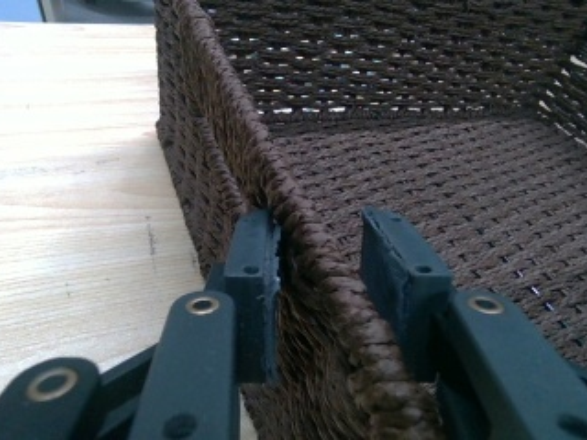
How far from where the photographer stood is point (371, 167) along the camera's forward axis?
297 mm

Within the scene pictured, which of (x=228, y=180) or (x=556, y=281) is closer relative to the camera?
(x=228, y=180)

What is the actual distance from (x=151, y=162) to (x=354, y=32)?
0.168m

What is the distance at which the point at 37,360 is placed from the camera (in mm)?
168

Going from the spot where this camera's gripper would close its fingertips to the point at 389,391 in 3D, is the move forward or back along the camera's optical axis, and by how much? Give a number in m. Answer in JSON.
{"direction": "back", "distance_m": 0.047}

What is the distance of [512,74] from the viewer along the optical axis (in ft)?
1.192

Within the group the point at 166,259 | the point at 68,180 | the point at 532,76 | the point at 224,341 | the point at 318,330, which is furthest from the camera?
the point at 532,76

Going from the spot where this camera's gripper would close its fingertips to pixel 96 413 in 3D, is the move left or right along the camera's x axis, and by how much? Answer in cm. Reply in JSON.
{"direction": "left", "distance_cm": 3.4}

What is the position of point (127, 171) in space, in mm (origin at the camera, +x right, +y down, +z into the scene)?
(-109, -32, 257)

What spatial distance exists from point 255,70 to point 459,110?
0.201 metres

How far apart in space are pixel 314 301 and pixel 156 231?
6.48 inches

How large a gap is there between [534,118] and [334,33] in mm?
242

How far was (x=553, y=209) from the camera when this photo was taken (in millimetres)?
306

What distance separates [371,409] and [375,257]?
3.8cm

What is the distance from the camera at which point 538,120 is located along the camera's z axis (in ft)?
1.301

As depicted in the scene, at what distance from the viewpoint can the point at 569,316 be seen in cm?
24.1

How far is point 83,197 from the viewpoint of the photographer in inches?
9.22

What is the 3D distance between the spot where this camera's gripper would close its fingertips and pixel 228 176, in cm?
5.9

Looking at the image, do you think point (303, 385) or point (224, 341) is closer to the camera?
point (224, 341)

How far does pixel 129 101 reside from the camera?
30.9cm

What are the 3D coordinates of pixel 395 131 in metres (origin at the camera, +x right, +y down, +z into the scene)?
(0.085, -0.074, 0.336)

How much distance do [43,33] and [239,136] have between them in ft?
1.113

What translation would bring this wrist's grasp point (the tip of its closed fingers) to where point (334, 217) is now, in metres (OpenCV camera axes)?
(0.021, -0.009, 0.139)

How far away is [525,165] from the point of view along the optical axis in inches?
13.35

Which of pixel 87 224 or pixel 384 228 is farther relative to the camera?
pixel 87 224

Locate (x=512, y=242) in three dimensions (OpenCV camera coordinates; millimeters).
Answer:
(148, 15, 274)

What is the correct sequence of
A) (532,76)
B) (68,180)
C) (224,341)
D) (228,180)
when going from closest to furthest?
(224,341) → (228,180) → (68,180) → (532,76)
